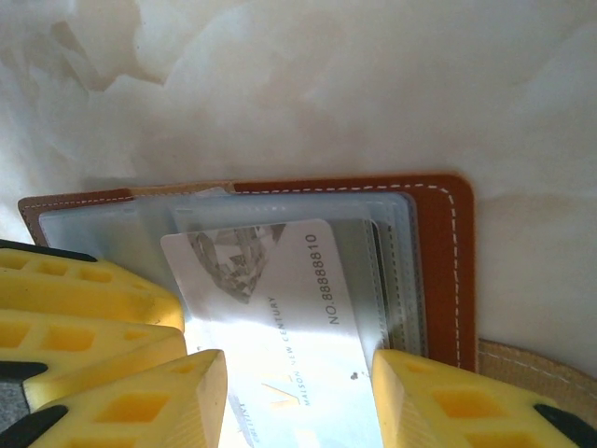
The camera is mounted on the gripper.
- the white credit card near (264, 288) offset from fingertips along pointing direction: 14 mm.
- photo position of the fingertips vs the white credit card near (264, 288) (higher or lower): Lower.
